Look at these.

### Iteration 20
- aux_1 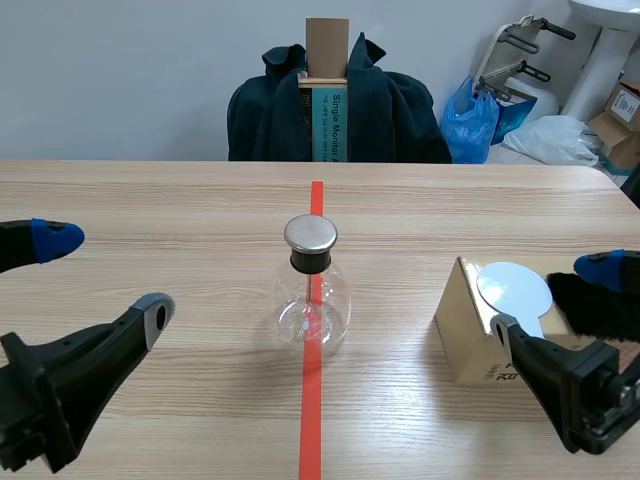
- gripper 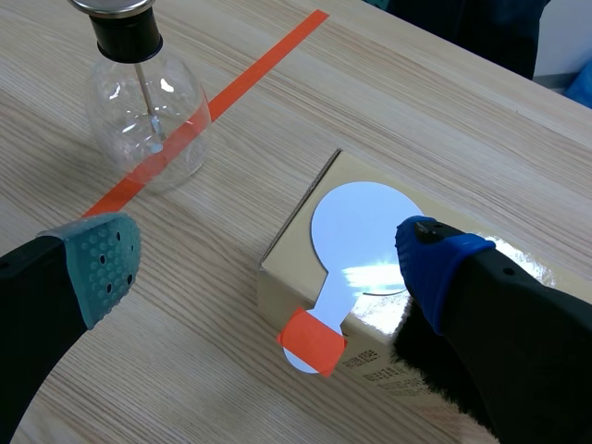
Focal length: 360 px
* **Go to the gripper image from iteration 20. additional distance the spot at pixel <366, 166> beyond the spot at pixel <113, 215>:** 120mm

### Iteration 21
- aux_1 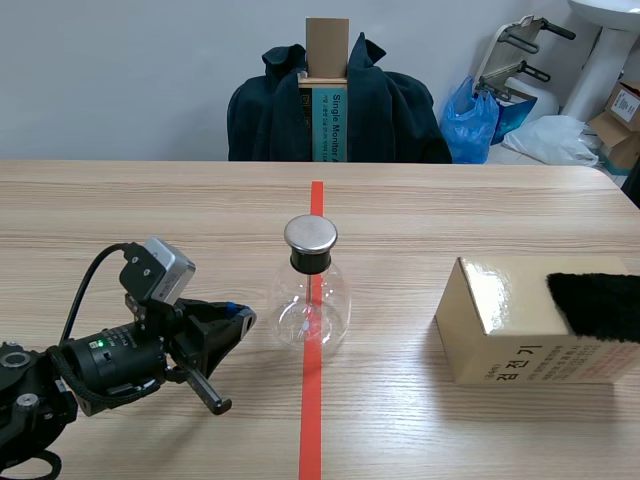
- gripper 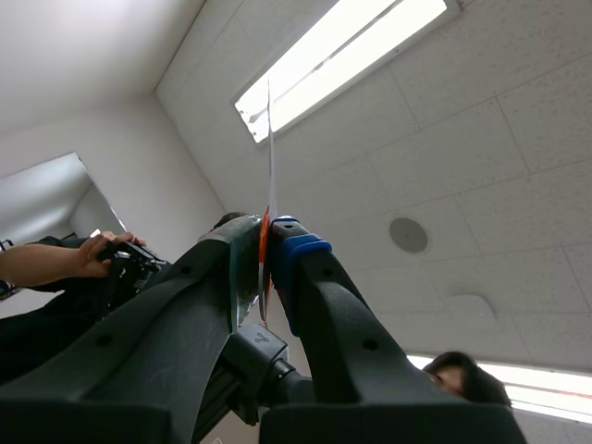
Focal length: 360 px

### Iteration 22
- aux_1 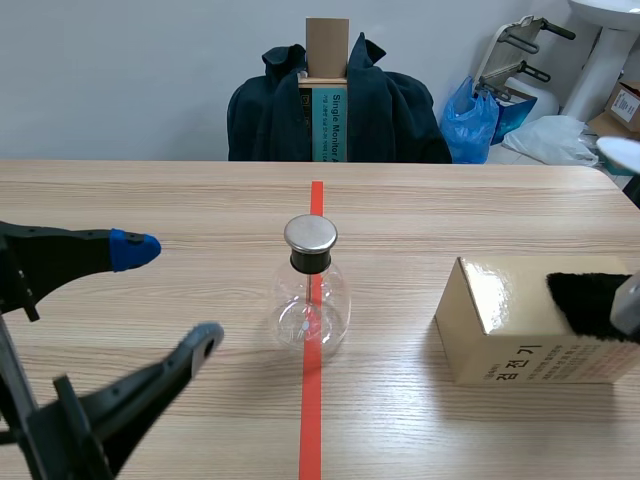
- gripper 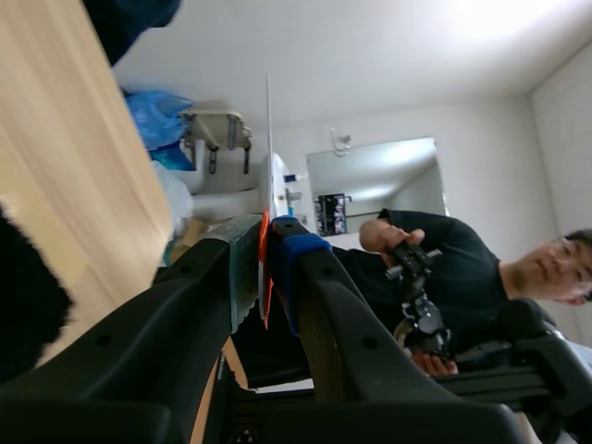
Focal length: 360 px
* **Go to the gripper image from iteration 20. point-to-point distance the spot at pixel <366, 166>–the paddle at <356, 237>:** 52mm
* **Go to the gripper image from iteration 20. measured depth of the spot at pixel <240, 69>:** 406mm
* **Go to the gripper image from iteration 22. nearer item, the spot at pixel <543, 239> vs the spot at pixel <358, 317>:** the spot at pixel <358, 317>
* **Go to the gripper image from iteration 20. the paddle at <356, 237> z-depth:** 203mm
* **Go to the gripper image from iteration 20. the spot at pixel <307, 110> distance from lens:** 388mm
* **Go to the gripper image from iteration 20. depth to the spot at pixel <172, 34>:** 422mm
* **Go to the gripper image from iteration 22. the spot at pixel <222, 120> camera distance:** 2183mm
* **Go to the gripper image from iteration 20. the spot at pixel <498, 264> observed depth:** 85mm
